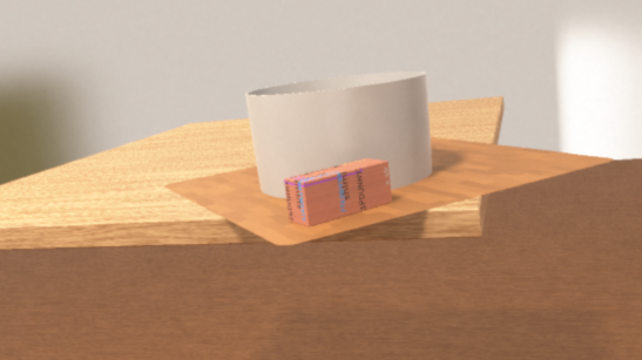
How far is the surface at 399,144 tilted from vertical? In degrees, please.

1

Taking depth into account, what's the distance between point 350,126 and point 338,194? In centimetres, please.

10

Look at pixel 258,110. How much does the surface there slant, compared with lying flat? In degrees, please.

89

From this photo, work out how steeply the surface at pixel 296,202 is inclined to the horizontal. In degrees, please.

90

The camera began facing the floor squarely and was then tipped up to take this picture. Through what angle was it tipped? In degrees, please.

78

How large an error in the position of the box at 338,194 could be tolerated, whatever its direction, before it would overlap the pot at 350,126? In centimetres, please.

2

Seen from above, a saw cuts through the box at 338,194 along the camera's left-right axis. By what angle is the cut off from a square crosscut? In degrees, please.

57

